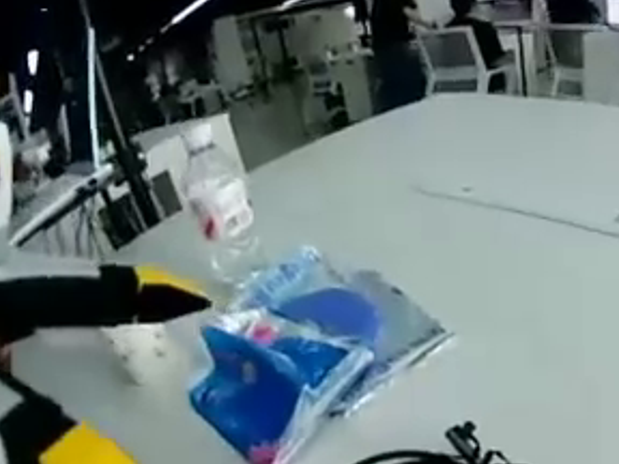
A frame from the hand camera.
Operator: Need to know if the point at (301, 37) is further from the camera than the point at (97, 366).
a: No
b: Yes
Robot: b
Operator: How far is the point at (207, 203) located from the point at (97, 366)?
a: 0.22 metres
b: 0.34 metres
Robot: a
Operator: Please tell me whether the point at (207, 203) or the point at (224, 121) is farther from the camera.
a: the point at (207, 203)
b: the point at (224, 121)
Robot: b
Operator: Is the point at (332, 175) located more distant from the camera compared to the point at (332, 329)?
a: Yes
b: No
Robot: a
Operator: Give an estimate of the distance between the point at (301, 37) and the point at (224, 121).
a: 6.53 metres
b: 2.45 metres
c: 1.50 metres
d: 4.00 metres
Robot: d
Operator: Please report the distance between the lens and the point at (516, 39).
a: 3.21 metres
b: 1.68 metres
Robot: a
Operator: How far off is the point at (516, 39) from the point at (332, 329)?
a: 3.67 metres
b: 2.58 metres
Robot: a
